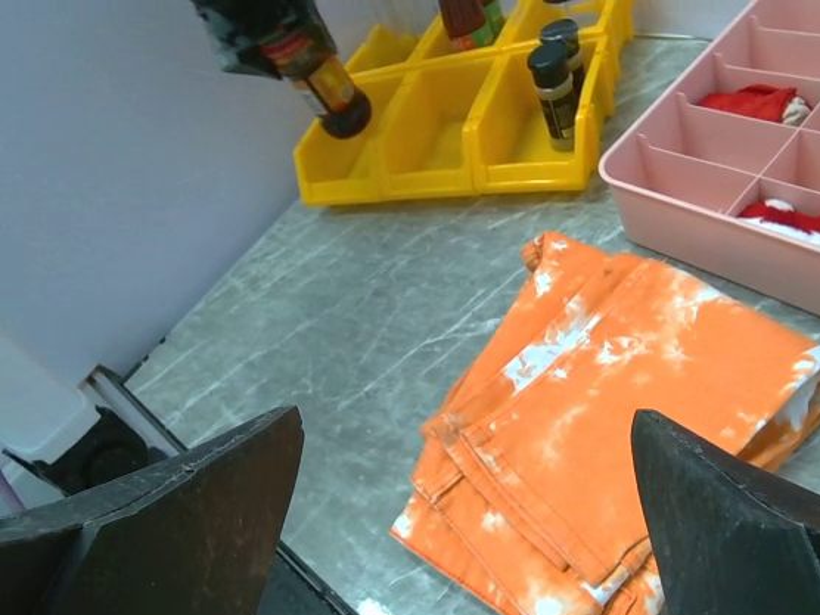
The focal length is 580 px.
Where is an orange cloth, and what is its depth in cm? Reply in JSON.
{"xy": [525, 509], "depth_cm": 39.9}
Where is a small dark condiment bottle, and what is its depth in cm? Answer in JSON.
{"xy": [549, 59], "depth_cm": 56.8}
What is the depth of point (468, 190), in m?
0.622
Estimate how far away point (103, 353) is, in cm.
72.1
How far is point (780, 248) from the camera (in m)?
0.399
